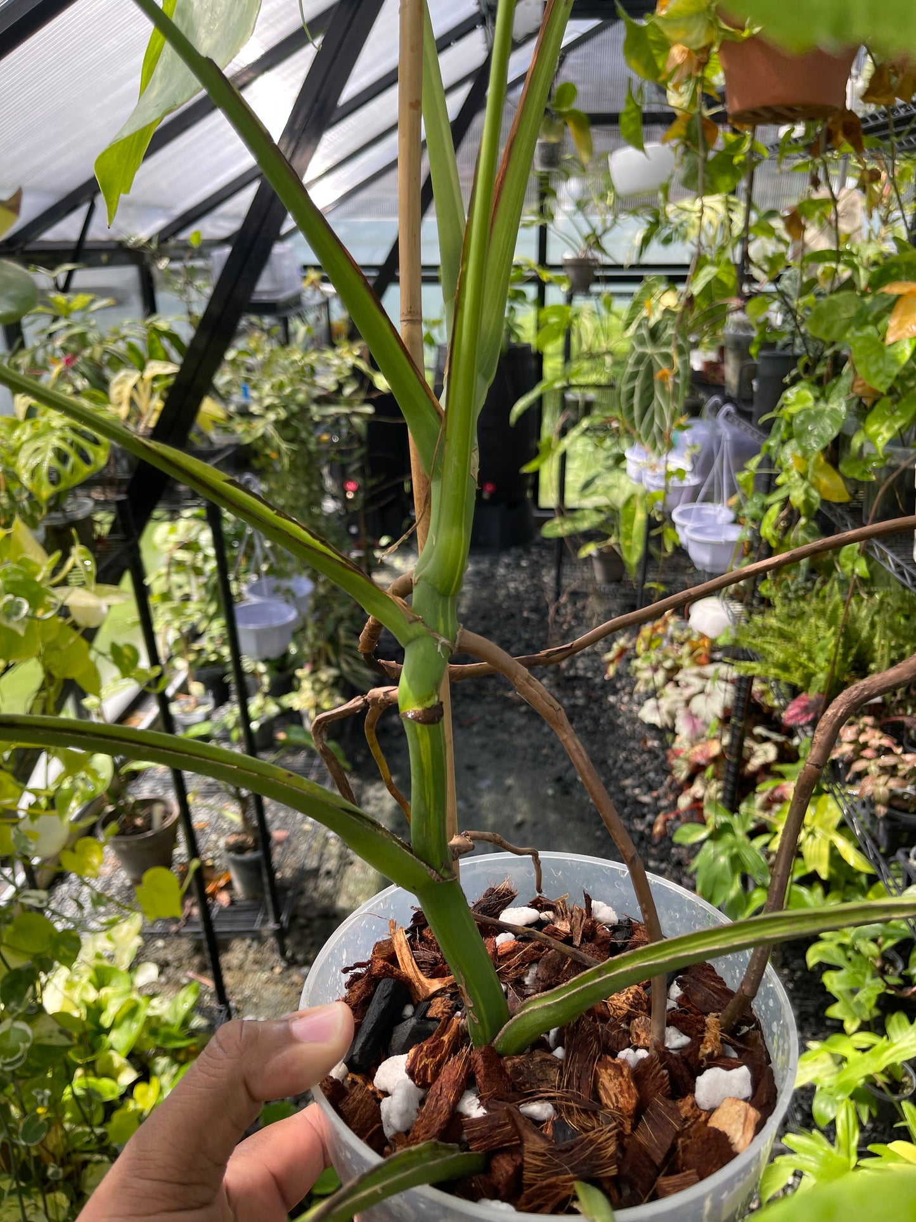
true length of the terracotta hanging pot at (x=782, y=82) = 0.14 m
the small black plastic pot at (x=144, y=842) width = 0.14 m
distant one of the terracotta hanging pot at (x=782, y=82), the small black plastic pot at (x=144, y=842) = The small black plastic pot
